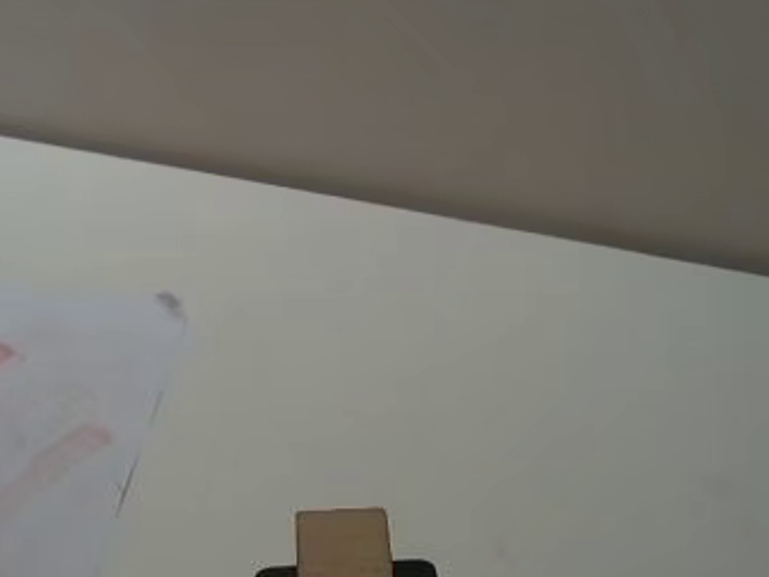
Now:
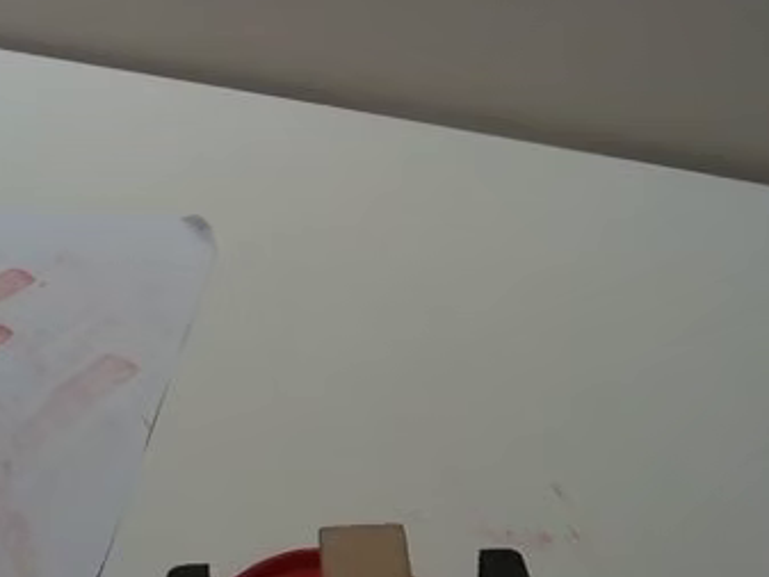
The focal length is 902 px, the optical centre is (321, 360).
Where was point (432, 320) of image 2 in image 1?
[386, 391]
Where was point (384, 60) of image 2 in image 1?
[344, 148]
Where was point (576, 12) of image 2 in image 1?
[517, 108]
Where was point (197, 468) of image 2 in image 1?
[166, 531]
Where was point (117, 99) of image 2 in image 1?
[94, 182]
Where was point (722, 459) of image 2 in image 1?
[652, 519]
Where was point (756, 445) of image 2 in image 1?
[683, 506]
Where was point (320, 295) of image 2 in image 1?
[283, 367]
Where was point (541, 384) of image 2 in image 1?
[487, 450]
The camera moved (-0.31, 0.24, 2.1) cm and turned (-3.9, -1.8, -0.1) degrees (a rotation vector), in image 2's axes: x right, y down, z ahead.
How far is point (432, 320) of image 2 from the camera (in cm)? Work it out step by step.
Same point in image 1: (386, 391)
Lens distortion: small
With the camera's turn undone = (386, 391) rotated by (3.9, 1.8, 0.1) degrees = (415, 330)
Disparity in x = 415 − 432 = -17 px
Pixels from centre = 415 − 321 = 94 px
Depth = (focal length × move right − pixels from centre × move ahead) ÷ disparity = (902 × (-0.31) − 94 × 2.1) ÷ (-17) = (-279.62 − 197.4) ÷ (-17) = -477.02 ÷ (-17) = 28.1 cm
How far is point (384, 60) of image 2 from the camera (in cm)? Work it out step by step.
Same point in image 1: (344, 148)
Lens distortion: small
With the camera's turn undone = (344, 148) rotated by (3.9, 1.8, 0.1) degrees = (374, 82)
Disparity in y = 82 − 60 = 22 px
Pixels from centre = 82 − 360 = -278 px
Depth = (focal length × move down − pixels from centre × move ahead) ÷ disparity = (902 × 0.24 − (-278) × 2.1) ÷ 22 = (216.48 − (-583.8)) ÷ 22 = 800.28 ÷ 22 = 36.4 cm
